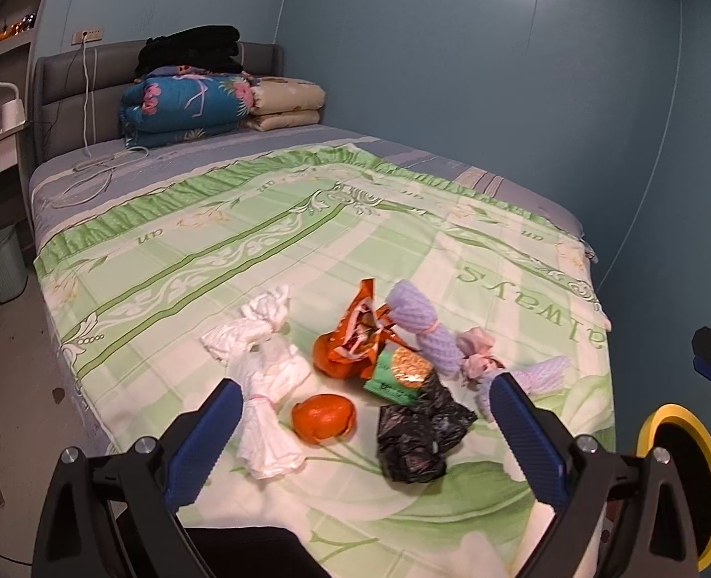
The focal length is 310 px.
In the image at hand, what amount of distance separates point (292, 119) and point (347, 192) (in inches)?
48.49

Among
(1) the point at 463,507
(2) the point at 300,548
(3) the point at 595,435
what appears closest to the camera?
(2) the point at 300,548

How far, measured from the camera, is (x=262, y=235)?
573 mm

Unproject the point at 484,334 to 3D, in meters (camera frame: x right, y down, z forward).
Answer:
(0.170, 0.059, 0.382)

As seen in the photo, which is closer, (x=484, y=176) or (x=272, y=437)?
(x=272, y=437)

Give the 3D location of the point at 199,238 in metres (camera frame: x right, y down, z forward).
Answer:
(-0.297, -0.096, 0.531)

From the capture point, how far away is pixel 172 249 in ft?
1.591

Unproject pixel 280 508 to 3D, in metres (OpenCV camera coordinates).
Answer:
(-0.063, 0.178, 0.201)

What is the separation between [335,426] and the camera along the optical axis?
0.264 meters

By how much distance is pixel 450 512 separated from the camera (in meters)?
0.215

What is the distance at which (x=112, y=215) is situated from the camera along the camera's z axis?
22.23 inches

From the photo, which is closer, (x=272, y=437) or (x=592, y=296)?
(x=272, y=437)

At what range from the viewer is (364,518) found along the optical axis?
0.672 ft

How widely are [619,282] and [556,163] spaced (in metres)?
0.709

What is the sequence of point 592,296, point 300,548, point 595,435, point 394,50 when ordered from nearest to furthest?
point 300,548
point 595,435
point 592,296
point 394,50

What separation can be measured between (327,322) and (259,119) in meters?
1.575

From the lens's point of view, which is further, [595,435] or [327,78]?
[327,78]

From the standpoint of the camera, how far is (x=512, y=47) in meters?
1.128

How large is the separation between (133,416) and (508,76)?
6.335ft

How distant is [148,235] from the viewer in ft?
1.693

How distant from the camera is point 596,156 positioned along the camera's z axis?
1144 millimetres

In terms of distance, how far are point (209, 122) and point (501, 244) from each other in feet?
4.525

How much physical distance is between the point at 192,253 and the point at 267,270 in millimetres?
148
